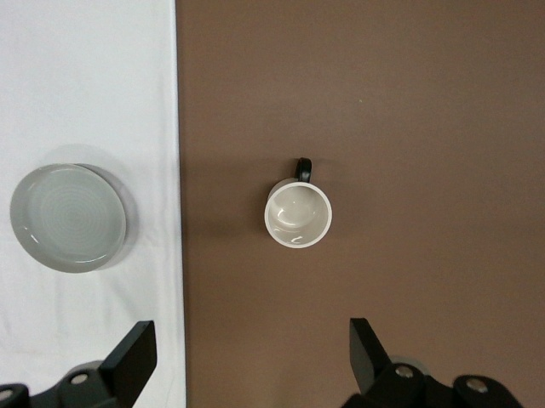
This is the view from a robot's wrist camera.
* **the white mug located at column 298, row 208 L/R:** right
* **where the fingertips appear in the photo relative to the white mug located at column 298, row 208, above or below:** below
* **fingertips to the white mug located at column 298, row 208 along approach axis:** 38.1 centimeters
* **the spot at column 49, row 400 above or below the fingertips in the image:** below
